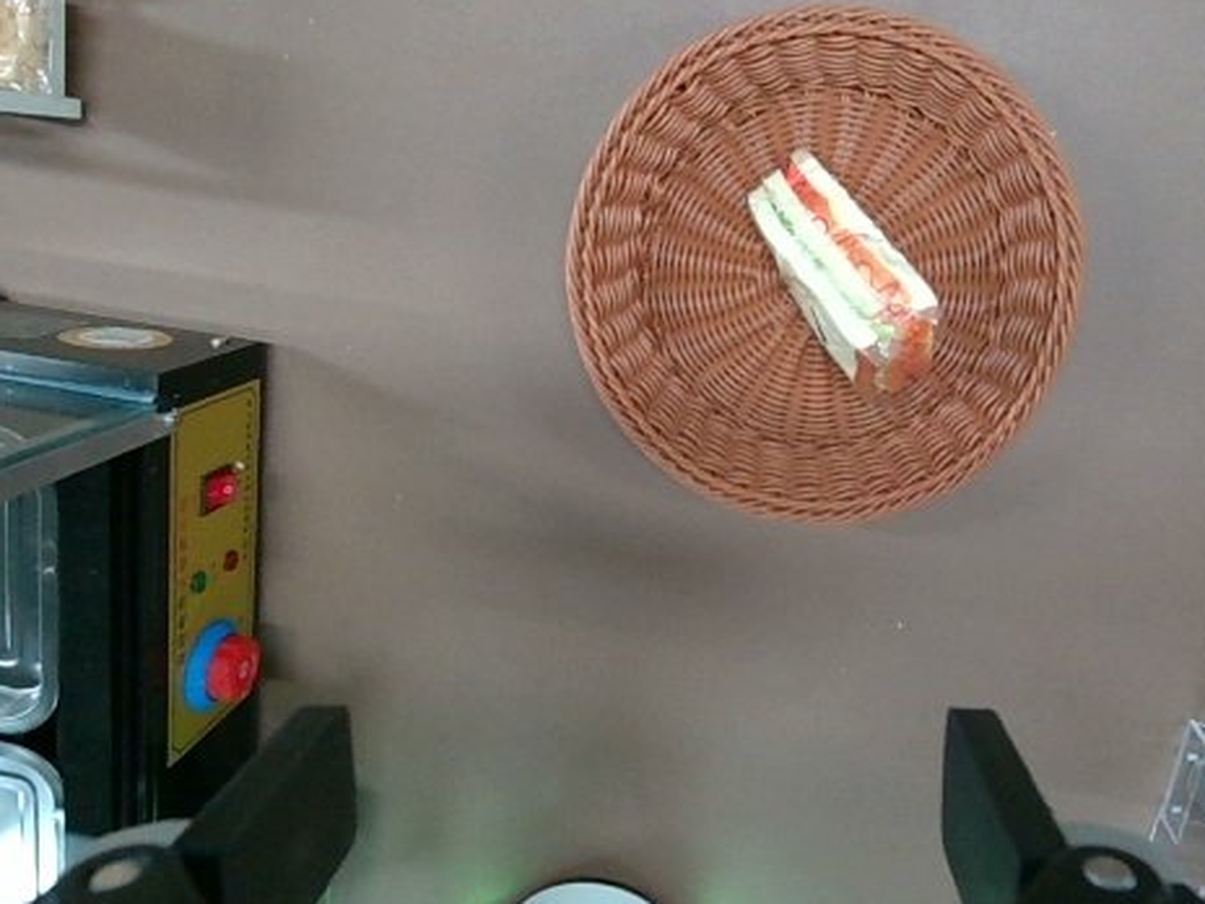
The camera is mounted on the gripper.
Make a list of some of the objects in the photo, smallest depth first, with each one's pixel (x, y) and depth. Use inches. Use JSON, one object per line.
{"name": "packaged bread", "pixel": [863, 300], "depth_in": 20.1}
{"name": "round wicker basket", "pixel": [686, 328], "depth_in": 24.8}

